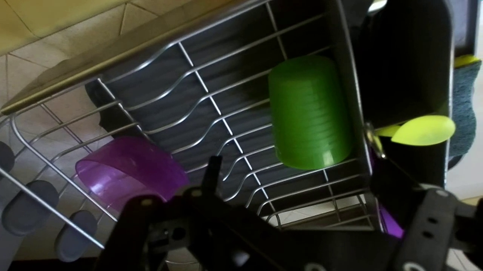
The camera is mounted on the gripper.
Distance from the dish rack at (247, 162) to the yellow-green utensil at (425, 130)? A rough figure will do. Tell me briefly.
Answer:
Roughly 0.20 m.
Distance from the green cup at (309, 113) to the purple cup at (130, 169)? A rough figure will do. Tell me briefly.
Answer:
Roughly 0.16 m.
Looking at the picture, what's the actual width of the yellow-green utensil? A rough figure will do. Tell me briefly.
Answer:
roughly 0.02 m
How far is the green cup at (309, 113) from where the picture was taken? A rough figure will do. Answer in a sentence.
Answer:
It's roughly 0.23 m from the lens.
